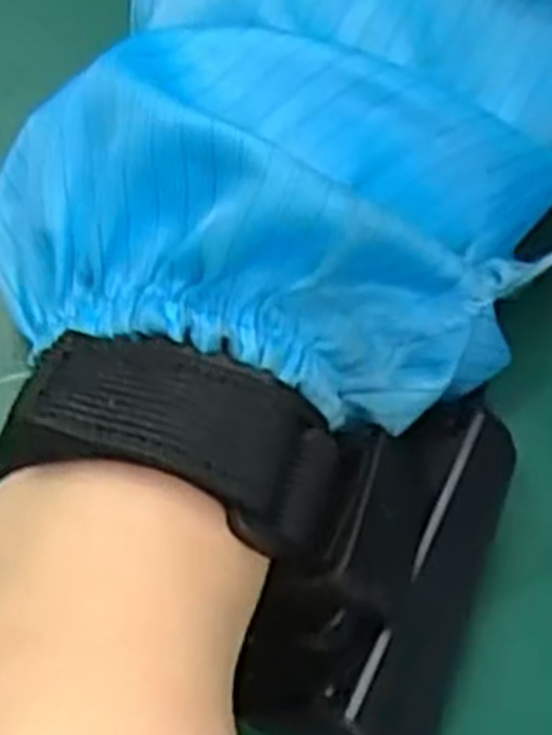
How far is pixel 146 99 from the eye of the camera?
20.5 centimetres

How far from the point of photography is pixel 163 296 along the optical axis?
0.206 metres

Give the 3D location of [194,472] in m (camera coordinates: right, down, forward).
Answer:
(-0.013, 0.017, 0.188)

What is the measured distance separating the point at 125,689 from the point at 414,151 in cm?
11.3

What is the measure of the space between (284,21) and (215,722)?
132mm

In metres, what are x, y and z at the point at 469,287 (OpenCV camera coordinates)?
(0.035, -0.014, 0.215)

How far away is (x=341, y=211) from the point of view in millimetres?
197

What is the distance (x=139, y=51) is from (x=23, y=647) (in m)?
0.112

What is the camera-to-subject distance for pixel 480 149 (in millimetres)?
230

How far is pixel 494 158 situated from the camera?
0.761 ft

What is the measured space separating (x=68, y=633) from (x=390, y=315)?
0.267 feet

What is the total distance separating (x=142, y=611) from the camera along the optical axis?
181mm

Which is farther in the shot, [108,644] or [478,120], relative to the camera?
[478,120]

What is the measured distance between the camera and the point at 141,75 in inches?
8.41

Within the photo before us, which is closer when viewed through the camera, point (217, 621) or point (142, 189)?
point (217, 621)

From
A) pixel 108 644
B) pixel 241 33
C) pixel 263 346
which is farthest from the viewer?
pixel 241 33

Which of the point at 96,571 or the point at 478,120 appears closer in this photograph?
the point at 96,571

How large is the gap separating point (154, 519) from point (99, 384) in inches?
0.98

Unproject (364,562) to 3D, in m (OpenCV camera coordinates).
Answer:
(0.015, 0.033, 0.200)

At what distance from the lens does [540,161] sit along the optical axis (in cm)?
23.8

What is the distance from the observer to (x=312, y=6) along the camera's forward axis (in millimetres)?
231

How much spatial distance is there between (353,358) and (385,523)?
3.0 cm

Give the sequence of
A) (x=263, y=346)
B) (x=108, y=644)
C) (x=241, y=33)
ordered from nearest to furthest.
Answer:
(x=108, y=644) < (x=263, y=346) < (x=241, y=33)
